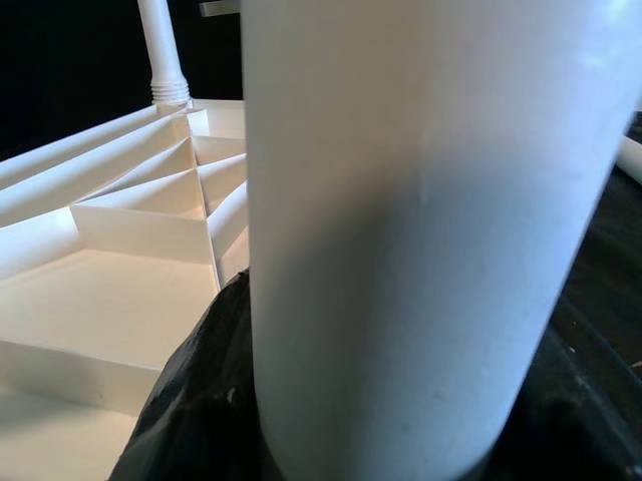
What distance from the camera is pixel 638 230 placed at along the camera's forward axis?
1.097 feet

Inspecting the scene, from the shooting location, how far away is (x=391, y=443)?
53 mm

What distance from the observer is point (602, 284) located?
0.266m

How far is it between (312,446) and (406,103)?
0.047 meters

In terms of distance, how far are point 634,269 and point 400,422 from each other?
1.023ft

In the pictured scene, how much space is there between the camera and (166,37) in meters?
0.463

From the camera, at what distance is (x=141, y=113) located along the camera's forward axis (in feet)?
1.455

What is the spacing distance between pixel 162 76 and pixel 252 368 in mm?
489

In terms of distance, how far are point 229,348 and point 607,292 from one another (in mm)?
278

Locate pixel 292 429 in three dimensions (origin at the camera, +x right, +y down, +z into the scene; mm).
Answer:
(-4, 28, 58)

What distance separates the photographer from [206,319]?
0.070m

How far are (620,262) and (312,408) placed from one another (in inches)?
12.65

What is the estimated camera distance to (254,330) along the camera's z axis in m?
0.061

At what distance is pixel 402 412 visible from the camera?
0.052m

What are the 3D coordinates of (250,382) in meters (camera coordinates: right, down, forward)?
(-0.011, 0.022, 0.061)

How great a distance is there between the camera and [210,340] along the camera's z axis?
65 mm

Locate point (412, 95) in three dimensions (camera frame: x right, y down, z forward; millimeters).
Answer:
(10, -16, 45)

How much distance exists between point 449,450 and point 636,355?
0.708ft
